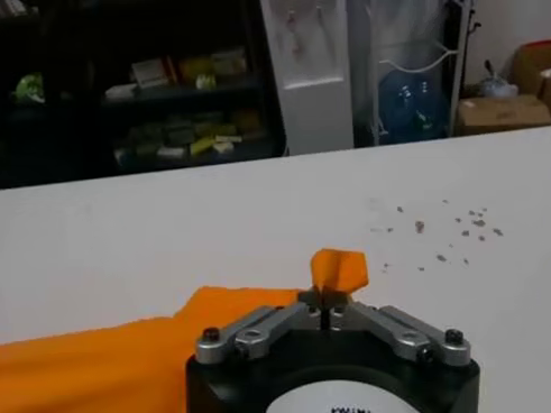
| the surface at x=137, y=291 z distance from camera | 36.6cm |
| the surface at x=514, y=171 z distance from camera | 38.8cm |
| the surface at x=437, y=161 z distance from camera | 42.7cm |
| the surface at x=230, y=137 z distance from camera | 185.9cm |
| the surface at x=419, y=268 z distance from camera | 32.0cm |
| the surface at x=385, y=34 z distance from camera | 166.7cm |
